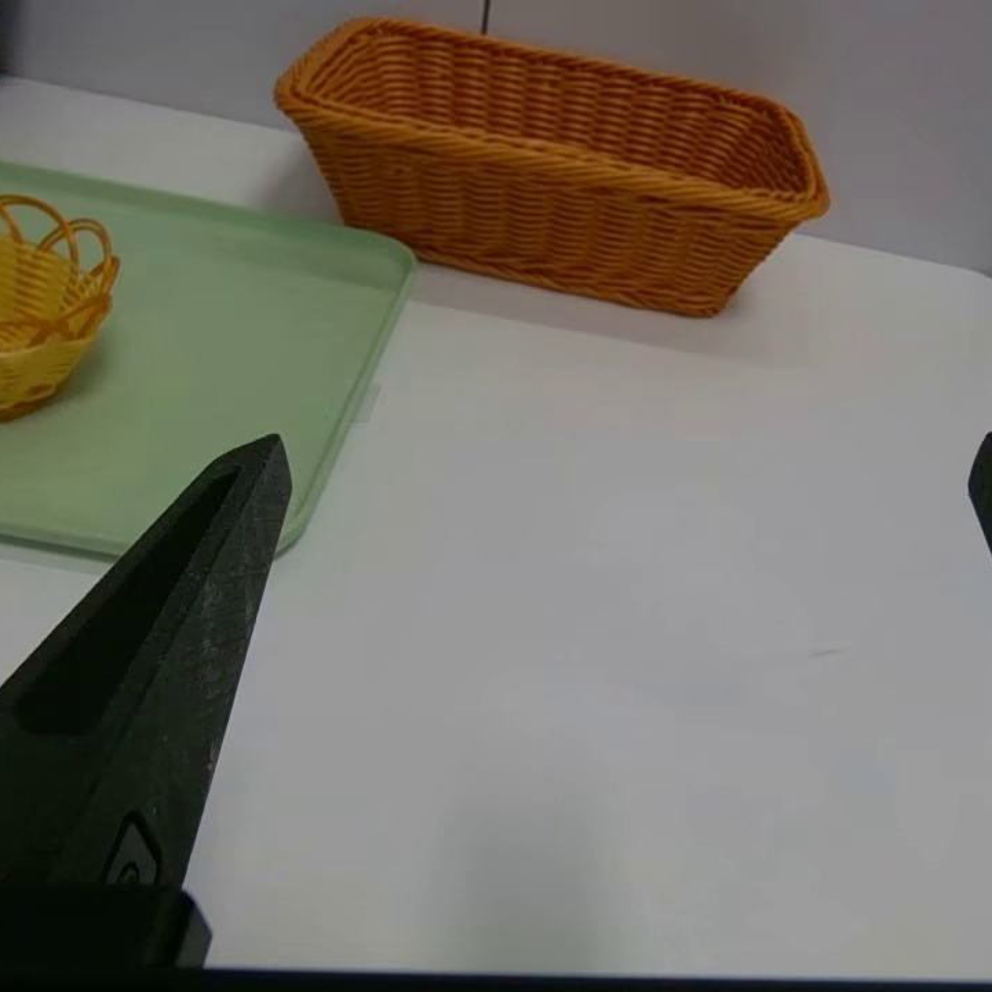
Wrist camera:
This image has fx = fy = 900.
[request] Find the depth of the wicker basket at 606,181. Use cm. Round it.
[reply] 44 cm.
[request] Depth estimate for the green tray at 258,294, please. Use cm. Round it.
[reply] 45 cm.
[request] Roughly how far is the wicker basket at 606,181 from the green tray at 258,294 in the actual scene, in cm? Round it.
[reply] 18 cm.
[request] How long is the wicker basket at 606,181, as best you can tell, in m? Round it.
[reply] 0.26 m.
